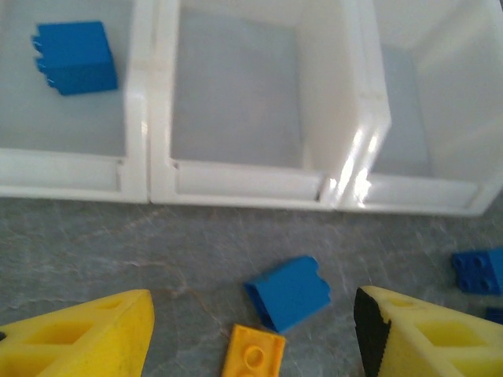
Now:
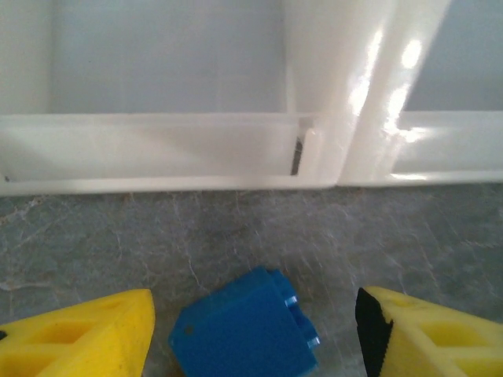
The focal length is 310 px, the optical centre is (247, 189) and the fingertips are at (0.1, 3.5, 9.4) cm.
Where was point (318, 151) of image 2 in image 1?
[330, 190]
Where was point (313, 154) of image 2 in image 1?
[327, 191]
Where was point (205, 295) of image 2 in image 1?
[258, 274]
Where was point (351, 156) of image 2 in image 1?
[345, 194]
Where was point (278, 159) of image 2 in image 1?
[309, 192]
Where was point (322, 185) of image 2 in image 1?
[329, 208]
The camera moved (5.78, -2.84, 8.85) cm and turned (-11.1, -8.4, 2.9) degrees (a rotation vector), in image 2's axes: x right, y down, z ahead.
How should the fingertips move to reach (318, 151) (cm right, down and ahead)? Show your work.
Same point in image 1: (330, 190)
Lens distortion: small
Without the rotation = (330, 190) rotated by (11.1, 8.4, -2.9) degrees = (382, 122)
Shift in x = 382 - 318 = 64 px
Pixels from centre = 382 - 247 = 135 px
Depth = (focal length × move right - pixels from centre × move ahead) / shift = (310 × 5.78 - 135 × 8.85) / 64 = (1791.8 - 1194.75) / 64 = 597.05 / 64 = 9.3 cm
Right of the camera = (x - centre x) × depth / focal length = (318 - 247) × 9.3 / 310 = 2.1 cm
Down from the camera = (y - centre y) × depth / focal length = (151 - 189) × 9.3 / 310 = -1.1 cm
Offset = (right, down, depth) - fingertips = (2.1, -1.1, 9.3) - (0.1, 3.5, 9.4) = (2.0, -4.6, -0.1) cm
Would the fingertips close on that exact spot? no
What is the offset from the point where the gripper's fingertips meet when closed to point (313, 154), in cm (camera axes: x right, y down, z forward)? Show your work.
Same point in image 1: (327, 191)
Lens distortion: small
Without the rotation = (327, 191) rotated by (11.1, 8.4, -2.9) degrees = (378, 123)
Shift in x = 378 - 313 = 65 px
Pixels from centre = 378 - 247 = 131 px
Depth = (focal length × move right - pixels from centre × move ahead) / shift = (310 × 5.78 - 131 × 8.85) / 65 = (1791.8 - 1159.35) / 65 = 632.45 / 65 = 9.7 cm
Right of the camera = (x - centre x) × depth / focal length = (313 - 247) × 9.7 / 310 = 2.1 cm
Down from the camera = (y - centre y) × depth / focal length = (154 - 189) × 9.7 / 310 = -1.1 cm
Offset = (right, down, depth) - fingertips = (2.1, -1.1, 9.7) - (0.1, 3.5, 9.4) = (2.0, -4.6, 0.3) cm
Would the fingertips close on that exact spot? no
